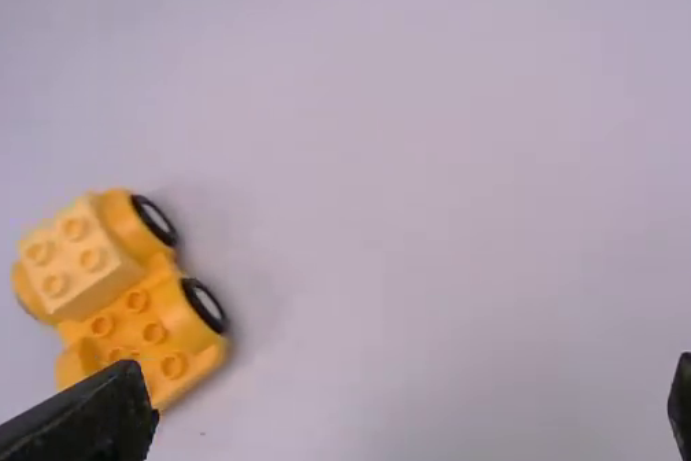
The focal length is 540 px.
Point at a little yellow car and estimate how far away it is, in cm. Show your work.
Position in the image: (159, 336)
Edges: (58, 211), (174, 404)
Apparent size = √((174 - 58)² + (404 - 211)²) = 225 px
Real size ≈ 9.0 cm
Distance = focal length · real size / apparent size = 540 · 9.0 / 225 = 21.6 cm
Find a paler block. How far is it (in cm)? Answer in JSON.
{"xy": [80, 257], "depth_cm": 20.4}
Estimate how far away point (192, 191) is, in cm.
25.7
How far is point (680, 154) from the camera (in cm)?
24.3
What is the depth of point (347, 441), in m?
0.210
